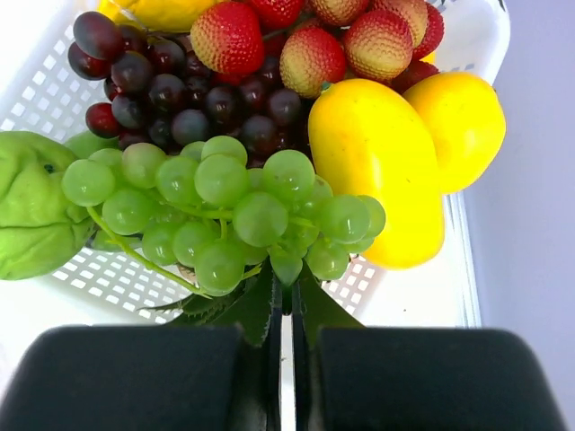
[request] what's the real distance the white lattice tray located at (91, 270) to the lumpy green fruit located at (31, 206)
I need it in m. Number only.
[reply] 0.081
[request] Work out how far the lumpy green fruit located at (31, 206) is from the camera's viewpoint. I need it in m. Number only.
[reply] 0.142
[request] Length of the straight line joining the point at (486, 192) and the point at (210, 239)? I need it in m. Number only.
[reply] 0.379
